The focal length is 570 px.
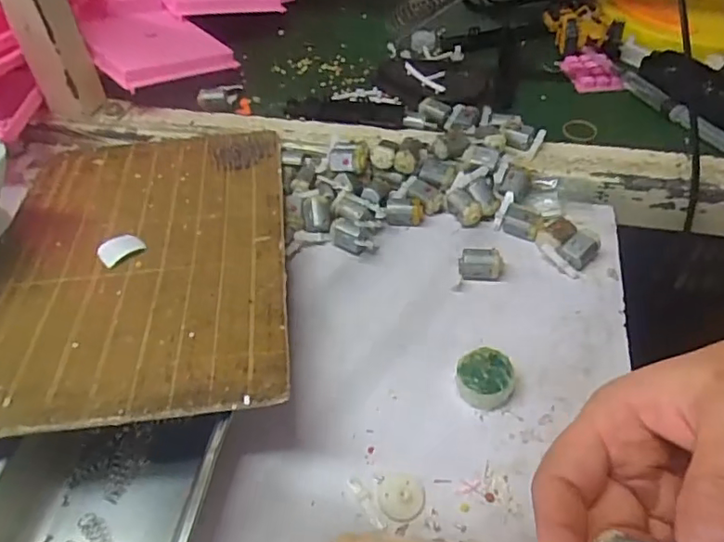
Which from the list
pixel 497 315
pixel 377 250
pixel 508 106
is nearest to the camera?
pixel 497 315

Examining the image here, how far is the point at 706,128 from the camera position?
490 millimetres

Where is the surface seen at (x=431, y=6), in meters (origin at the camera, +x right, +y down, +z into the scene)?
(0.061, -0.233, 0.506)

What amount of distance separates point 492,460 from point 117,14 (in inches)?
21.49

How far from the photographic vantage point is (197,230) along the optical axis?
40.6 cm

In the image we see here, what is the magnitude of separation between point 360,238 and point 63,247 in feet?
0.670

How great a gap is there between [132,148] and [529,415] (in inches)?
14.81

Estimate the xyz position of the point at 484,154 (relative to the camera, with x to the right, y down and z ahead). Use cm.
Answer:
(9.6, -9.2, 45.4)

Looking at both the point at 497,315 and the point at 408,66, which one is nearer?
the point at 497,315

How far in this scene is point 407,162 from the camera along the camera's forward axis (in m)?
0.454

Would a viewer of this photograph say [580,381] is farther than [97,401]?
Yes

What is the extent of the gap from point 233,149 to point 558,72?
0.340 meters

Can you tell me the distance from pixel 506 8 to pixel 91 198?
51.5 centimetres

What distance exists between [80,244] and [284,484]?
0.715 feet

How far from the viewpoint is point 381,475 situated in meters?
0.311

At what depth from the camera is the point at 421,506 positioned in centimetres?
29.8

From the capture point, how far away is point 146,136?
0.517 metres

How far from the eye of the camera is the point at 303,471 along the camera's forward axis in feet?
1.031

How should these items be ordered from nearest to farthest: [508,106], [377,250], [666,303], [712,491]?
[712,491] → [377,250] → [508,106] → [666,303]

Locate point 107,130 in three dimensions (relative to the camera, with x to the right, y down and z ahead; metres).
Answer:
(-0.232, -0.128, 0.523)

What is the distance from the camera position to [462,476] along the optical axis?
309 mm

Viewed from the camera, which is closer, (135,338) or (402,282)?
(135,338)

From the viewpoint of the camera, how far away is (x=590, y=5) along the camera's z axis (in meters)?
0.629
